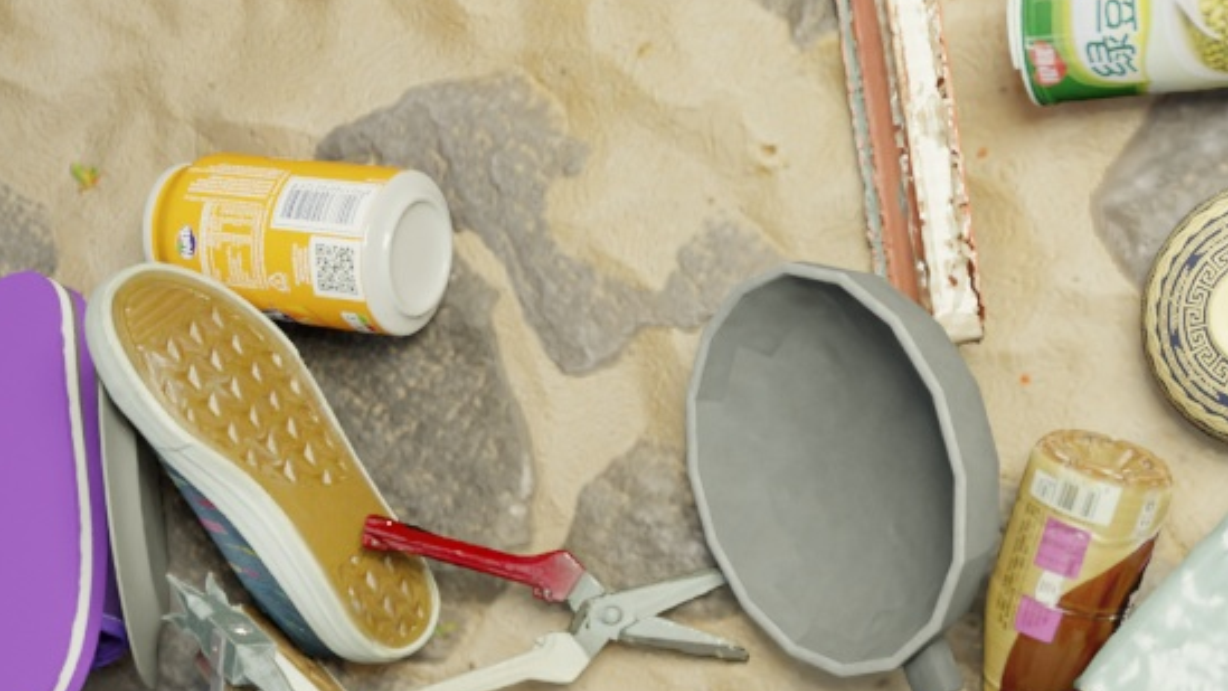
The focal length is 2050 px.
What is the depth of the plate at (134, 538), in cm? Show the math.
Opposite edges: (122, 414), (151, 684)
Real size across the view ≈ 13.8 cm
Apparent size = √((151 - 122)² + (684 - 414)²) = 272 px
Depth = focal length × real size / apparent size = 2050 × 13.8 / 272 = 104.0 cm
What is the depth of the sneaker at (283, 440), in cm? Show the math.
Opposite edges: (130, 268), (404, 658)
Real size across the view ≈ 23.7 cm
Apparent size = √((404 - 130)² + (658 - 268)²) = 477 px
Depth = focal length × real size / apparent size = 2050 × 23.7 / 477 = 101.9 cm
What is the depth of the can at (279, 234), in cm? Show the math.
Opposite edges: (142, 222), (453, 259)
Real size across the view ≈ 15.4 cm
Apparent size = √((453 - 142)² + (259 - 222)²) = 313 px
Depth = focal length × real size / apparent size = 2050 × 15.4 / 313 = 100.9 cm
